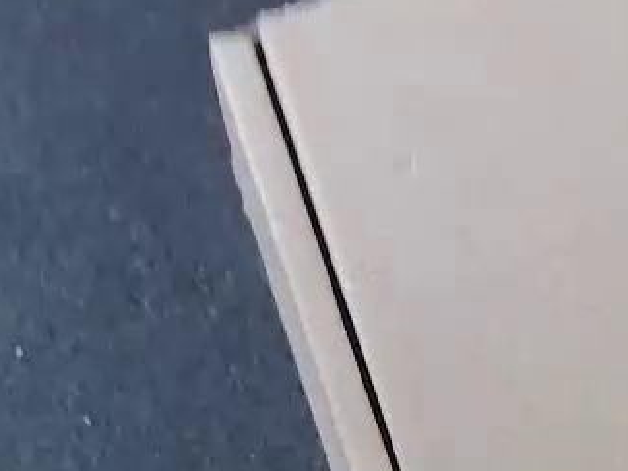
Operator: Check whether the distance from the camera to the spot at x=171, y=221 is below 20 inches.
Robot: yes
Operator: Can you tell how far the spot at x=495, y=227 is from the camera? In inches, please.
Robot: The depth is 6.0 inches.
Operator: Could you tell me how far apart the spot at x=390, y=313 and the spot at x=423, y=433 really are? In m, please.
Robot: About 0.018 metres apart.
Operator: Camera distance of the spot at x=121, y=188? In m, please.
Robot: About 0.251 metres from the camera.
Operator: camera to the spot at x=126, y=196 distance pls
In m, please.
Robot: It's roughly 0.251 metres from the lens.
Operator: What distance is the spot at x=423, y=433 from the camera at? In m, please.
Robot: Roughly 0.149 metres.
